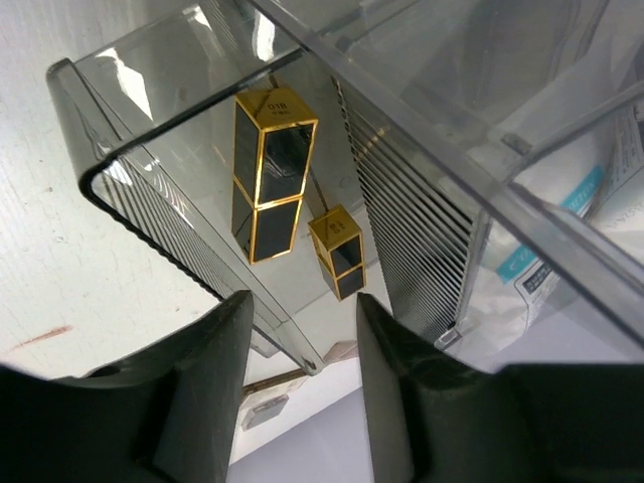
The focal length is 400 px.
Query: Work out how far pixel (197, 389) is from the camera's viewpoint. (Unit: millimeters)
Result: 92 millimeters
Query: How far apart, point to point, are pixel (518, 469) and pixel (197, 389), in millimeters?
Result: 73 millimeters
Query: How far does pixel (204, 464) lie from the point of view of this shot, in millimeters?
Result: 97 millimeters
